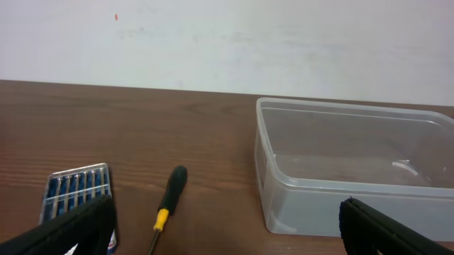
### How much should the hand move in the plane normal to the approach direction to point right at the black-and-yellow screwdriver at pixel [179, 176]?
left by 72 millimetres, down by 141 millimetres

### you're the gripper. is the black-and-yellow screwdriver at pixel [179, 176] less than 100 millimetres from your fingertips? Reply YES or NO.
NO

